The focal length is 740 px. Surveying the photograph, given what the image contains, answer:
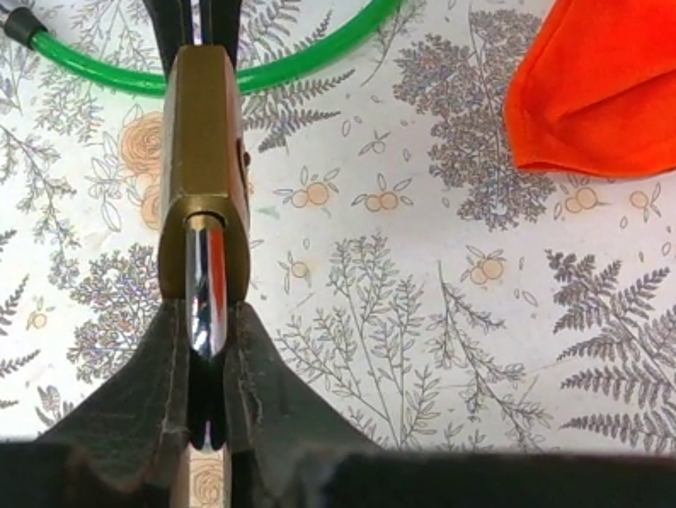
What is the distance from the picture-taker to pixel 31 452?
3.3 cm

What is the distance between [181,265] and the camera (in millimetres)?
127

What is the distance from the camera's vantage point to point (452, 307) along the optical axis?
37.0cm

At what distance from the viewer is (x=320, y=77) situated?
416 mm

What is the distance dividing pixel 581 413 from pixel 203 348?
27.7 cm

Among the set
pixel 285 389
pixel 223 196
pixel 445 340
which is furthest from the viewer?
pixel 445 340

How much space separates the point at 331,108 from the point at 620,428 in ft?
0.69

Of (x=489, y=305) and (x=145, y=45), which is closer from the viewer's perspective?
(x=489, y=305)

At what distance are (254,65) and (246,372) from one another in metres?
0.34

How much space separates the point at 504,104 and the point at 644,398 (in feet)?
0.52

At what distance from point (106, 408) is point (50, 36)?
0.39 meters

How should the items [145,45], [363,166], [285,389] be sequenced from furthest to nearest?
[145,45] → [363,166] → [285,389]

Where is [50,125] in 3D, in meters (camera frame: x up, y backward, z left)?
(0.076, -0.411, 0.169)

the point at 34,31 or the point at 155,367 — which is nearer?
the point at 155,367

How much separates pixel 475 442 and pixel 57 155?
0.881 ft

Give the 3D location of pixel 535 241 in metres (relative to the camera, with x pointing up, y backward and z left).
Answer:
(0.007, -0.381, -0.094)

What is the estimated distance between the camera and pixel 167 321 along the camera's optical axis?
0.12m

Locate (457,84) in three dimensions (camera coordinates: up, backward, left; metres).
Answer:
(0.092, -0.411, -0.062)

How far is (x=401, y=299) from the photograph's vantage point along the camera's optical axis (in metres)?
0.37

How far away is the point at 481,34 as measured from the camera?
0.42 metres

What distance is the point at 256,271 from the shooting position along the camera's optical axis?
37.8 cm

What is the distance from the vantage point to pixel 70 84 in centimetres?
42.0

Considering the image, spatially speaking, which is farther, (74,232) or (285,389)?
(74,232)
